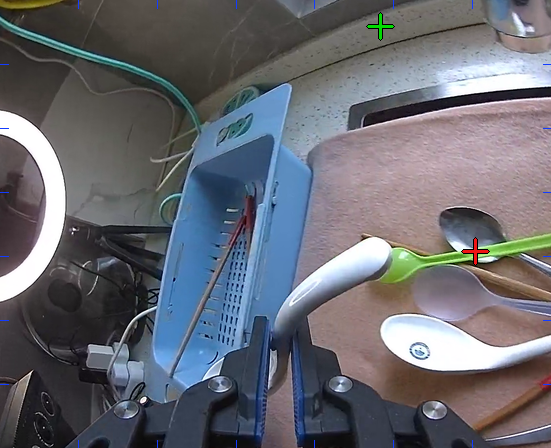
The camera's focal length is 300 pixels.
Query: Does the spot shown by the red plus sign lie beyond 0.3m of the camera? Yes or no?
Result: No
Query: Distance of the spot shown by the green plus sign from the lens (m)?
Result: 0.305
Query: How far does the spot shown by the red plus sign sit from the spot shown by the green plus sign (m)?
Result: 0.300
